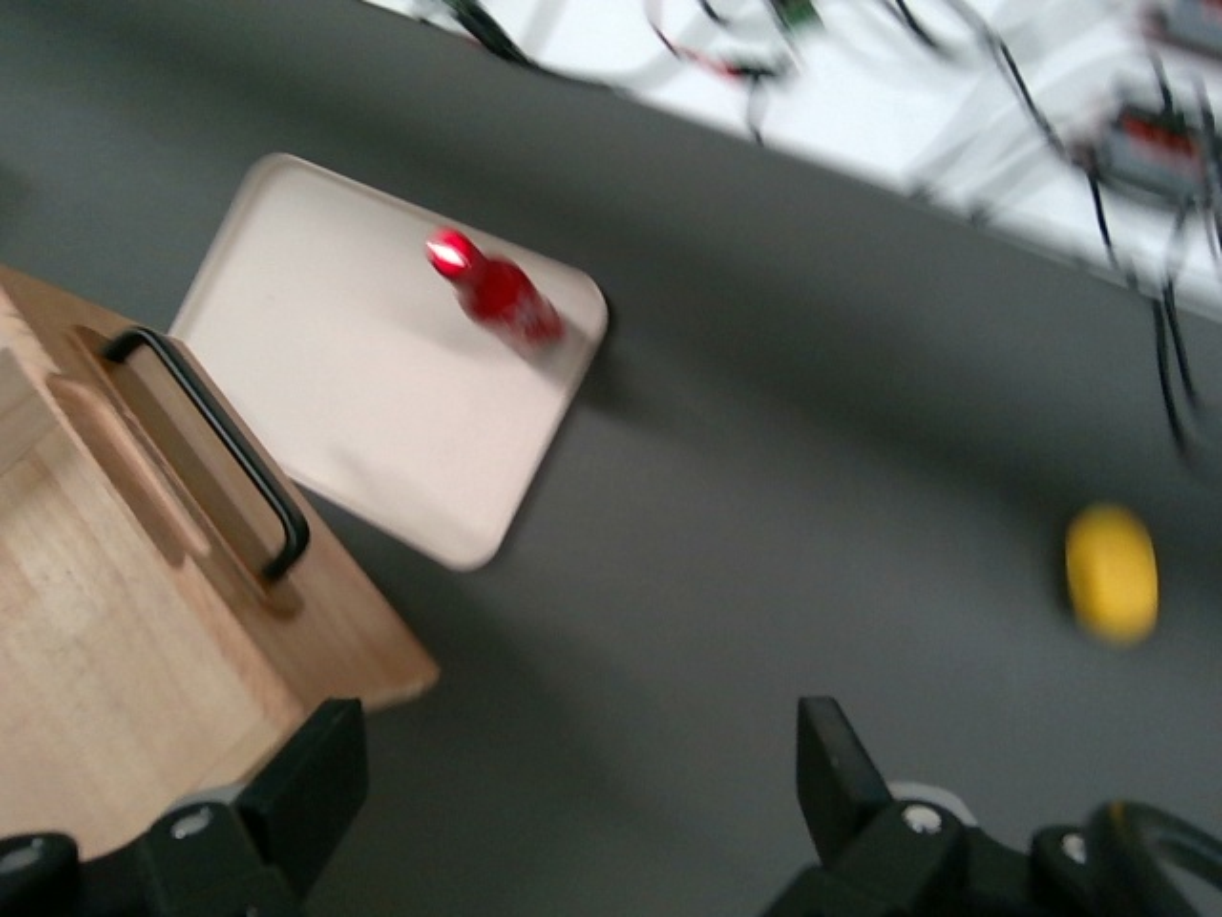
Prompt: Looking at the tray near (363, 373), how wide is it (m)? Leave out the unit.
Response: 0.271

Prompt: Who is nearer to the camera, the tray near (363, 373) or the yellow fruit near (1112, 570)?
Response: yellow fruit

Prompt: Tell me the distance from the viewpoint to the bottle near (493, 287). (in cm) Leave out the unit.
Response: 49.7

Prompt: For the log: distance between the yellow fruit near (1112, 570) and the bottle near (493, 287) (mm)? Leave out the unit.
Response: 469

